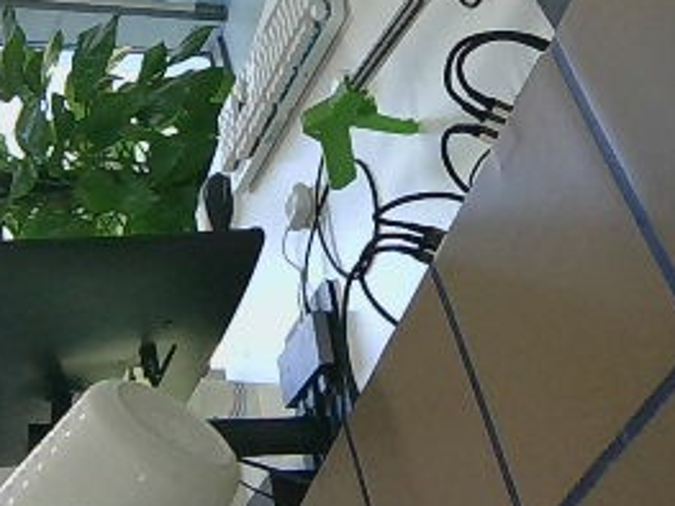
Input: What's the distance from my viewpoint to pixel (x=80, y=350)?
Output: about 121.5 cm
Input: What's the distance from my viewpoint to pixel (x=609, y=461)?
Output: about 73.4 cm
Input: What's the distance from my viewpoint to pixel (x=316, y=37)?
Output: about 134.8 cm
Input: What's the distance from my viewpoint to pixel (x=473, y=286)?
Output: about 88.8 cm
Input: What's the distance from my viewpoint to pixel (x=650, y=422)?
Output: about 69.5 cm
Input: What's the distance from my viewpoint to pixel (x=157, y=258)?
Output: about 112.5 cm
